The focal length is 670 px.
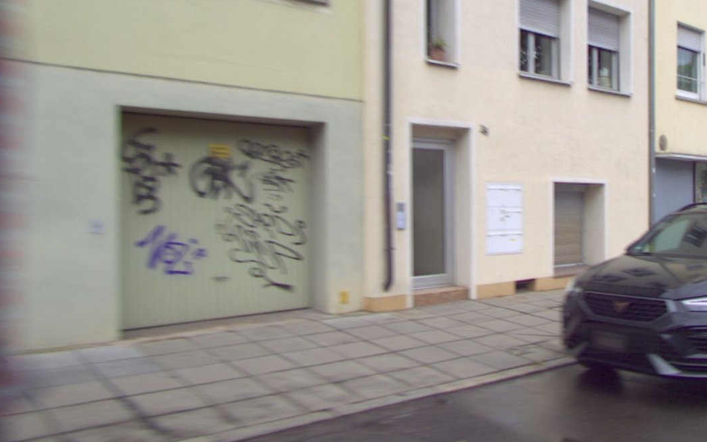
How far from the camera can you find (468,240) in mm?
9532

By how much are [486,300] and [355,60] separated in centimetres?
371

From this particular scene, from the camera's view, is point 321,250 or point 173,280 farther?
point 321,250

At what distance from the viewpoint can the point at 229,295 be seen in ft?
26.3

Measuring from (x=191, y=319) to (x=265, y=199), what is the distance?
62.3 inches

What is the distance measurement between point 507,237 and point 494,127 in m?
1.60

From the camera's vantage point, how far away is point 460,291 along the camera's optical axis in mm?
9378

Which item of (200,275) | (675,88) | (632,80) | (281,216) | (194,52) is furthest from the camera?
(675,88)

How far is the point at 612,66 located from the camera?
39.1ft

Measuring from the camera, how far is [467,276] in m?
9.59

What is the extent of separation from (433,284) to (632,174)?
4.84 meters

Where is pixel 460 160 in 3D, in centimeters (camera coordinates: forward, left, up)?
(963, -157, 85)

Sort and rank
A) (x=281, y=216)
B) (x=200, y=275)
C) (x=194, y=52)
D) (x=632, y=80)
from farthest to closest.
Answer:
(x=632, y=80) → (x=281, y=216) → (x=200, y=275) → (x=194, y=52)

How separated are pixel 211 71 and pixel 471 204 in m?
4.05

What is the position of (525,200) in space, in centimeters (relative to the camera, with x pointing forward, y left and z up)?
(1008, -266, 30)

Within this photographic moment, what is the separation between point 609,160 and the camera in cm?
1128

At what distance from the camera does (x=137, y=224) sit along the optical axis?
7469 millimetres

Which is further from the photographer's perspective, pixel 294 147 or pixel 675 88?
pixel 675 88

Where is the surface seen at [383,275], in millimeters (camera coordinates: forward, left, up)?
(8619, -394, -679)

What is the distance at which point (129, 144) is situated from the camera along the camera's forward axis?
24.2ft

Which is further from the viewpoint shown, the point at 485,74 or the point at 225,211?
the point at 485,74

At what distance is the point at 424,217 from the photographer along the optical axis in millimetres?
10465

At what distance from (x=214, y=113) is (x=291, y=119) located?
90 cm
